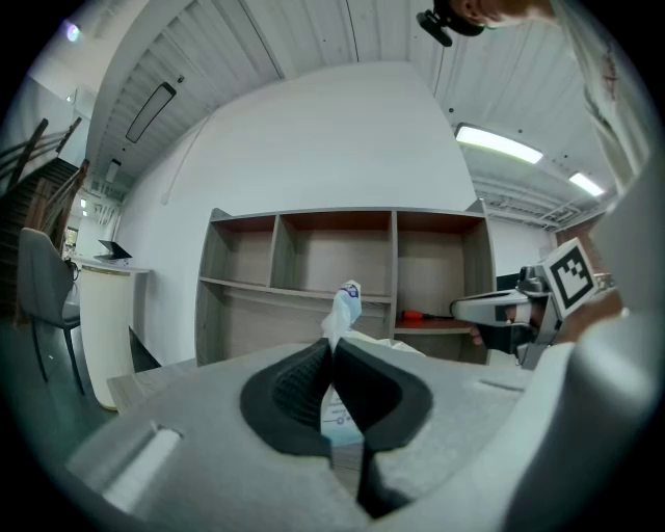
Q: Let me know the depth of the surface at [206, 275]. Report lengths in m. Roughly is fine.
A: Around 0.47 m
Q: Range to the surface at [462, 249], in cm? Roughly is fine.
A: Around 41 cm
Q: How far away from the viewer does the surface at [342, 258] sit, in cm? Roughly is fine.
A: Around 49 cm
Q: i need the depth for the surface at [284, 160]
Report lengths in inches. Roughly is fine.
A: Around 24 in
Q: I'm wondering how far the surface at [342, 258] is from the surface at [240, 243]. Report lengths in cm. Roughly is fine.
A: Around 41 cm
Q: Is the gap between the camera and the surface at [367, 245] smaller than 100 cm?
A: Yes
